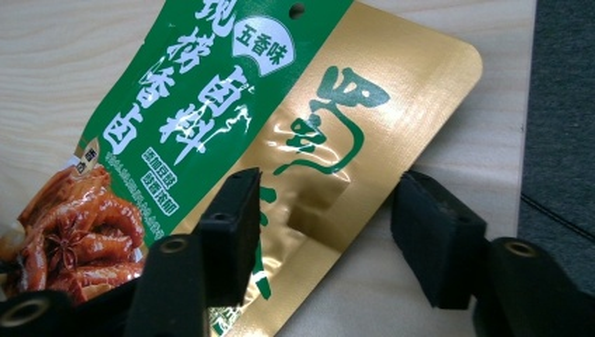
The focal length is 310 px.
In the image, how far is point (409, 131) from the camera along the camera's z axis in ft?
0.359

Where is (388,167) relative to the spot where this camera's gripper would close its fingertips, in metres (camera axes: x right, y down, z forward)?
(0.023, -0.007, -0.004)

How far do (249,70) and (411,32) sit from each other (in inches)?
2.79

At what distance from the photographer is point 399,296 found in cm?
10.7

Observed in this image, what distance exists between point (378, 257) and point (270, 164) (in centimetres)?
5.5

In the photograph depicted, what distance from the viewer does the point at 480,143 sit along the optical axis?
0.360 ft

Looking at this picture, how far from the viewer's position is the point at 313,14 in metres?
0.133

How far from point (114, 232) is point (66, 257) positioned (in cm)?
3.2

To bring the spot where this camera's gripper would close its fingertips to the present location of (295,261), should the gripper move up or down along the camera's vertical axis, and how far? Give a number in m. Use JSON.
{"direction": "down", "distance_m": 0.028}

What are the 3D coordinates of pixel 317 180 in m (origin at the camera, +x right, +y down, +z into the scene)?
(0.008, 0.004, 0.116)

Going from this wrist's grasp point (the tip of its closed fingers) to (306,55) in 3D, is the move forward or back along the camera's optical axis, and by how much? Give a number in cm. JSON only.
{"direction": "forward", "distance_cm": 1.9}

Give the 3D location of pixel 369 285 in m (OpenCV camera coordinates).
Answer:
(0.026, 0.043, 0.111)

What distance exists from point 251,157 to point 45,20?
9.21 inches

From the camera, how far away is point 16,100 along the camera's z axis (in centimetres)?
22.3

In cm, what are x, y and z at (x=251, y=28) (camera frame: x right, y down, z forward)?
(-2.1, -6.6, 14.3)

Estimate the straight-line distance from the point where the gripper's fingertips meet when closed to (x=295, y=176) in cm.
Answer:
1.2

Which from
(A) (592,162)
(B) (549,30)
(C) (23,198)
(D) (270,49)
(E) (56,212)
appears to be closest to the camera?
(D) (270,49)

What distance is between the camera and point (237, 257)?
0.240 ft

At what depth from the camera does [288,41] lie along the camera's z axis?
0.443 feet

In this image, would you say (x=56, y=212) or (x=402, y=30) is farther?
(x=56, y=212)

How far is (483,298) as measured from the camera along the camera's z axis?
0.216ft

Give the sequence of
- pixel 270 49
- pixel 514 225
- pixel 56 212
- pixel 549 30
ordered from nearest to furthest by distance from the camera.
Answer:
pixel 514 225 < pixel 270 49 < pixel 56 212 < pixel 549 30

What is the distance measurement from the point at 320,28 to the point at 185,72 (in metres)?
0.070

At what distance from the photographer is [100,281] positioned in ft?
0.441

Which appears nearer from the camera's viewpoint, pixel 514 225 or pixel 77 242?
pixel 514 225

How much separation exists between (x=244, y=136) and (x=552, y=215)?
2.618ft

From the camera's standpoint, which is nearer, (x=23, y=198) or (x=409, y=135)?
(x=409, y=135)
